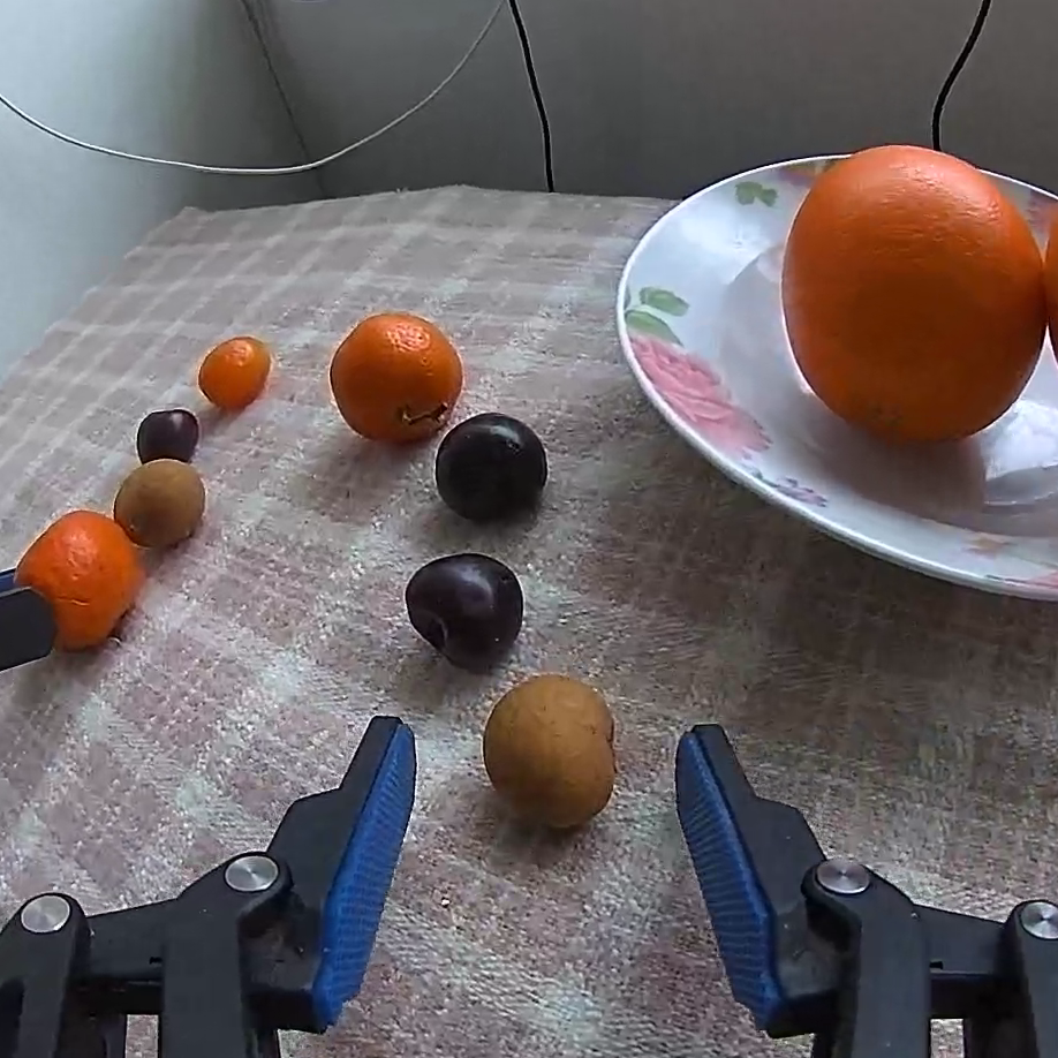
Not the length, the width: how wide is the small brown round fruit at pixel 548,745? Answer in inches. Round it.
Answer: around 1 in
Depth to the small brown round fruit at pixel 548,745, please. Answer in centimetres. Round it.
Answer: around 12 cm
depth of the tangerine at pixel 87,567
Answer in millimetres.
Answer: around 166 mm
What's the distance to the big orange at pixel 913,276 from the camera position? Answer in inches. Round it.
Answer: around 5 in
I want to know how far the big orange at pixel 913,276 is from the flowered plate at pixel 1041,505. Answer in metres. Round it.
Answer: around 0.06 m
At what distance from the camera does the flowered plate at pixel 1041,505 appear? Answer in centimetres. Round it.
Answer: around 13 cm
